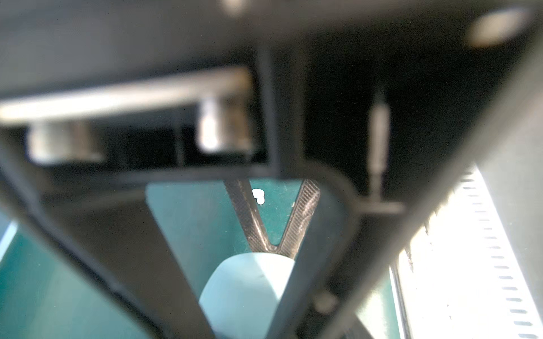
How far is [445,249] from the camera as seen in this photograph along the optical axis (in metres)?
0.251

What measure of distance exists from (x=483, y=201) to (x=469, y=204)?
0.062ft

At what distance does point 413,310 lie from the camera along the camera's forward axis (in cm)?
23.1

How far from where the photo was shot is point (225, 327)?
0.072 m

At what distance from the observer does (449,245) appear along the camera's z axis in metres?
0.251

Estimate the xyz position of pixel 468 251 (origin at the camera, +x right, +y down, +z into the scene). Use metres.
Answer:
(0.260, 0.081, 0.245)

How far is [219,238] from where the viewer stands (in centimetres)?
30.6

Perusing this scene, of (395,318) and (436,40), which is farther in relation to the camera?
(395,318)

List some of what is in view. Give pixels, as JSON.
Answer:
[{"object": "charging case", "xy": [249, 293]}]

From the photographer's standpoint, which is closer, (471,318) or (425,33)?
(425,33)

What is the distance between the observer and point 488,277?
9.12 inches

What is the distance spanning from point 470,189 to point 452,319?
0.549 feet

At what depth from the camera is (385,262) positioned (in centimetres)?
4.3

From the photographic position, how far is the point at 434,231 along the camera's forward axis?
26.0 centimetres

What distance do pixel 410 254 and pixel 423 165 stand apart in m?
0.287

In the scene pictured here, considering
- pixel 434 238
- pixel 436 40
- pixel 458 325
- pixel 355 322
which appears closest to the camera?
pixel 436 40

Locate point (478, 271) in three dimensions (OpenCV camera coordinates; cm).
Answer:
(26.3, 10.1, 23.5)

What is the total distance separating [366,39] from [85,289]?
18.06 inches
